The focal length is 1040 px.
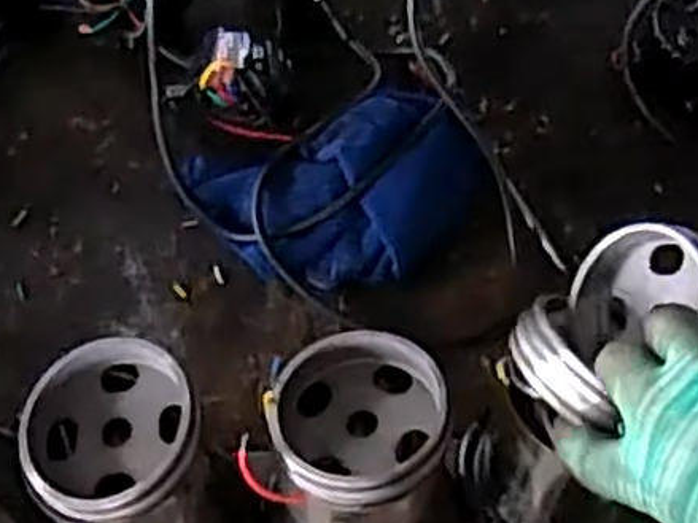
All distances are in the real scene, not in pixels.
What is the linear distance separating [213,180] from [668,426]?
0.441m

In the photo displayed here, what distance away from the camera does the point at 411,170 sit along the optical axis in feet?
2.513

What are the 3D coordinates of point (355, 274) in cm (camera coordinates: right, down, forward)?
(0.4, 0.9, 76.0)

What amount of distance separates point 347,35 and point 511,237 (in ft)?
0.730

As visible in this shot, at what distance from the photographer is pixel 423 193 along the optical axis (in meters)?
0.768

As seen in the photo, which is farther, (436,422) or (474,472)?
(474,472)

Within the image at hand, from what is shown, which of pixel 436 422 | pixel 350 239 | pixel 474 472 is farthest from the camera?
pixel 350 239

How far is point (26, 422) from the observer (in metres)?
0.522

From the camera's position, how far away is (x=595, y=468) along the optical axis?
0.479m

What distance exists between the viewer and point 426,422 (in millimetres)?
525

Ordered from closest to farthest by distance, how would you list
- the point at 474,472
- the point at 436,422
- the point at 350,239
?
1. the point at 436,422
2. the point at 474,472
3. the point at 350,239

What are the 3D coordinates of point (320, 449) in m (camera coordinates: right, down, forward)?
(-0.015, 0.093, 0.527)

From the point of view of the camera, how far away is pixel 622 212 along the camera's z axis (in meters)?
0.801

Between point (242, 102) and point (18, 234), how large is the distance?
0.203m

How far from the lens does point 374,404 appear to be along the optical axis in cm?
54.0

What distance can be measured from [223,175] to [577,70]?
12.11 inches

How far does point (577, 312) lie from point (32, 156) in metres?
0.482

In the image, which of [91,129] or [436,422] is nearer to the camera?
[436,422]

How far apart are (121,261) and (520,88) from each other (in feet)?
1.164

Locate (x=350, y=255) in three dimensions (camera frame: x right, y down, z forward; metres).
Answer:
(0.001, -0.005, 0.764)

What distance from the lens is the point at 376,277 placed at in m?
0.757

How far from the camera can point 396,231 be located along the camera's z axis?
2.498 feet
